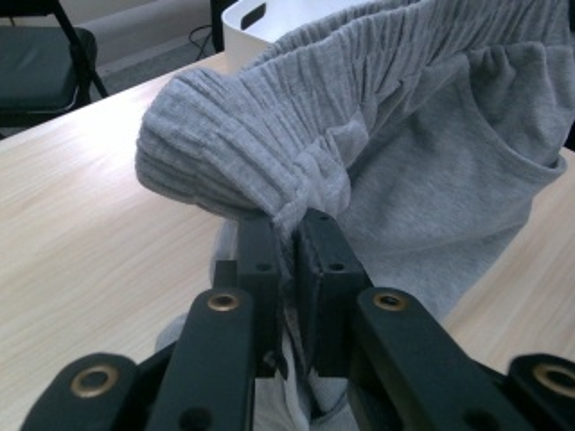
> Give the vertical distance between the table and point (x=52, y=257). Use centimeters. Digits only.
0.0
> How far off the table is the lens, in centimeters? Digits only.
30.0
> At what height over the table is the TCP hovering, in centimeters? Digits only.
21.0
